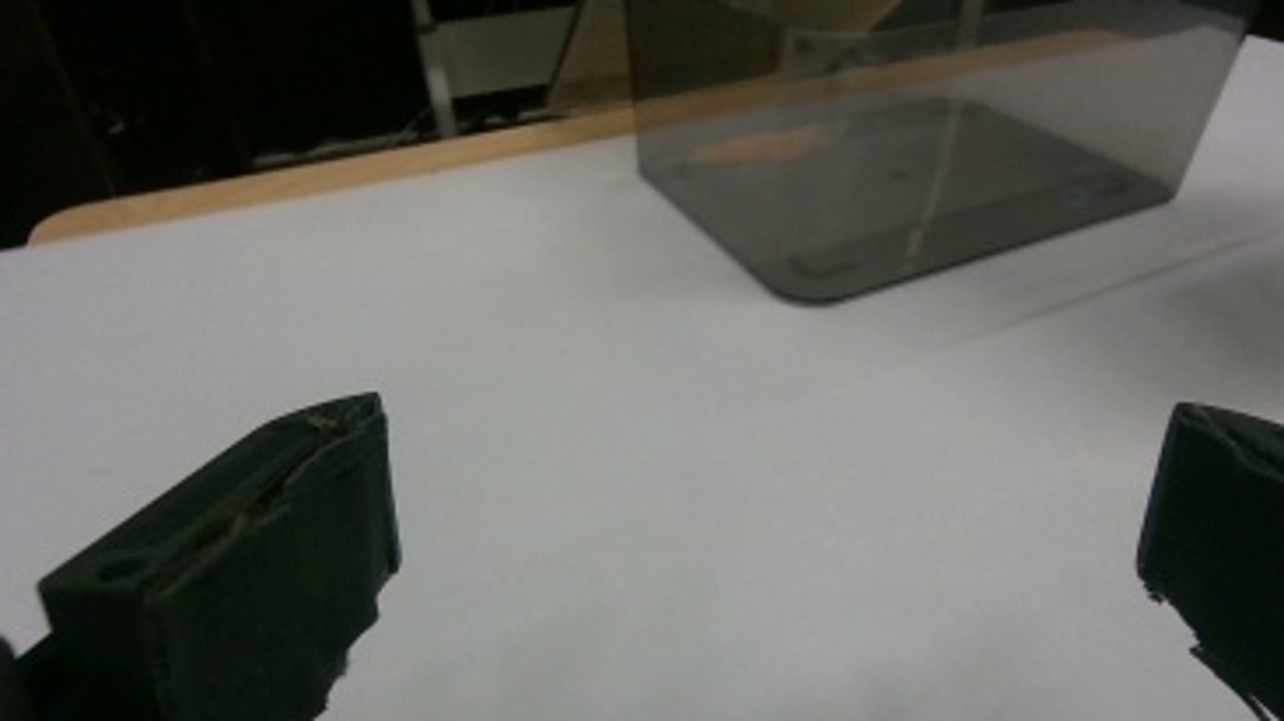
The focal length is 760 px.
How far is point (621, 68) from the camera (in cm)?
42.1
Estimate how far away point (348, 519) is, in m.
0.079
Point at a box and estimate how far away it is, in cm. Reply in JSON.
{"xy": [883, 134], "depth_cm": 25.6}
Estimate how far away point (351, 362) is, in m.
0.271
